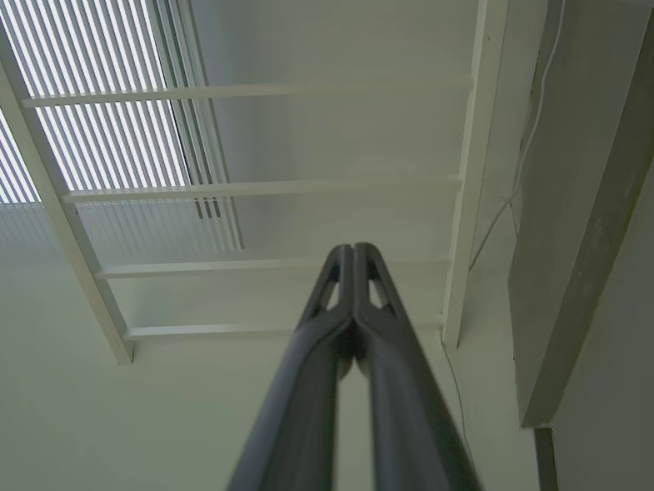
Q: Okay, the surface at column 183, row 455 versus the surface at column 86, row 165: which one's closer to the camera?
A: The surface at column 86, row 165
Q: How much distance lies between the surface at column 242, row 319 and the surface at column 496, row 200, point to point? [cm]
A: 72.4 cm
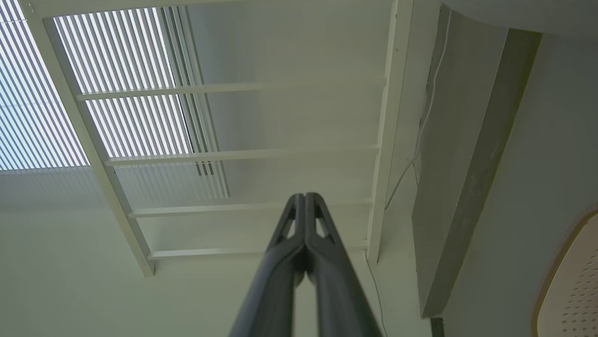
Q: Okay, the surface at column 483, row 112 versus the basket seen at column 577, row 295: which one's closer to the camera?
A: The basket seen at column 577, row 295
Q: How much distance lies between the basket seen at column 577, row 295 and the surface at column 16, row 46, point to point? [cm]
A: 148.3 cm
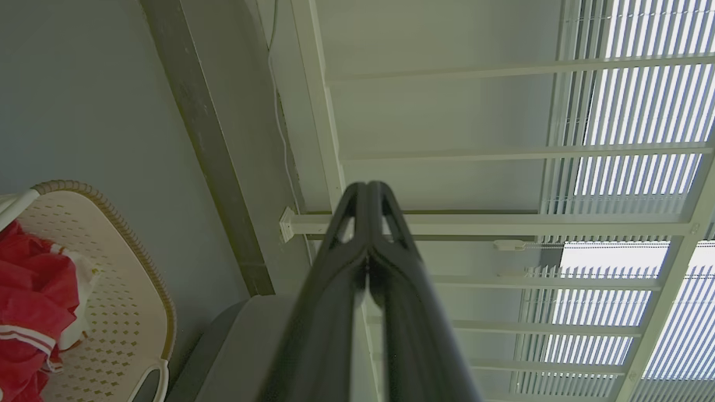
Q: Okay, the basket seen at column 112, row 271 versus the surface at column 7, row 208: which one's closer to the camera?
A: The surface at column 7, row 208
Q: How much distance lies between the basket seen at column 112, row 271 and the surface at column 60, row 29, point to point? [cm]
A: 32.8 cm
